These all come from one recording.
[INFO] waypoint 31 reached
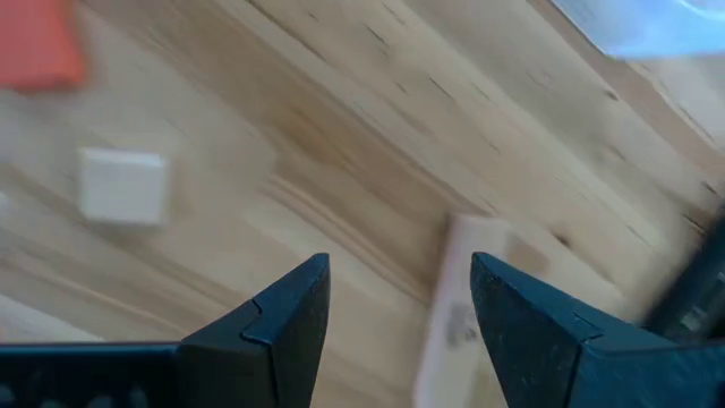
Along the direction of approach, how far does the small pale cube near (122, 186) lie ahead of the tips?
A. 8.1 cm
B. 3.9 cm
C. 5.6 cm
C.
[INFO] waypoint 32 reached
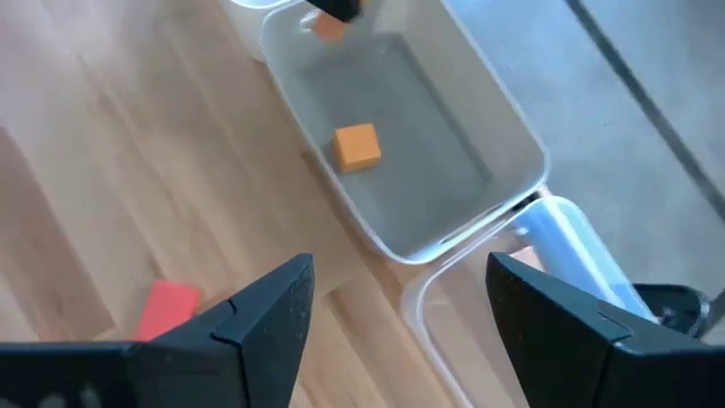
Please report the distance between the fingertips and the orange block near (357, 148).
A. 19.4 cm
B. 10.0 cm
A.
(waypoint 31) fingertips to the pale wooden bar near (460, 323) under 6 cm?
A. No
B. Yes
A.
